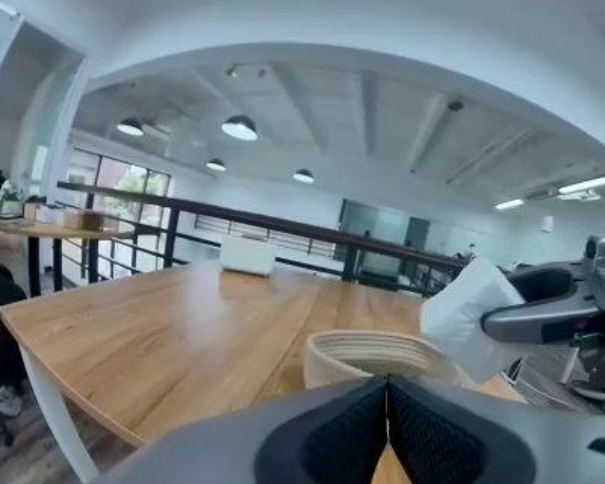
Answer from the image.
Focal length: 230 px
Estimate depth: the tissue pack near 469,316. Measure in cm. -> 16.3 cm
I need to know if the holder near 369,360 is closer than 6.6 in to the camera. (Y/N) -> N
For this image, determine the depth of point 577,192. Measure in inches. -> 86.8 in
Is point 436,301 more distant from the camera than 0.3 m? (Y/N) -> N
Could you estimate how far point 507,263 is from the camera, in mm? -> 4662 mm
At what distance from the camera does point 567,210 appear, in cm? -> 316.8 cm
